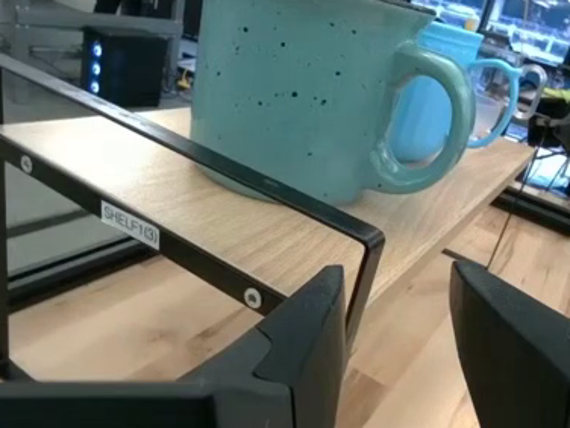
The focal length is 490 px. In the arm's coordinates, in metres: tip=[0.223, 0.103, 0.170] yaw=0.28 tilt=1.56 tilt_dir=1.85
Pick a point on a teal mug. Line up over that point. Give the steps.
Teal mug: pixel (300, 73)
Where the gripper would land: below the image
Offset right in the image ~ -0.039 m
Offset up in the image ~ 0.107 m
Image right, in the arm's axes = (cos(yaw), sin(yaw)) = (cos(0.28), sin(0.28)) = (0.961, 0.276)
Image up, in the arm's axes = (-sin(yaw), cos(yaw)) = (-0.276, 0.961)
Move = offset right * image right + offset up * image up = -0.039 * (0.961, 0.276) + 0.107 * (-0.276, 0.961) = (-0.067, 0.092) m
New position = tip + move = (0.223, 0.103) + (-0.067, 0.092) = (0.156, 0.195) m
Length of the move = sqrt((-0.067)**2 + 0.092**2) = 0.114 m
Lined up already (within 0.02 m)? 0.114 >= 0.02, so no
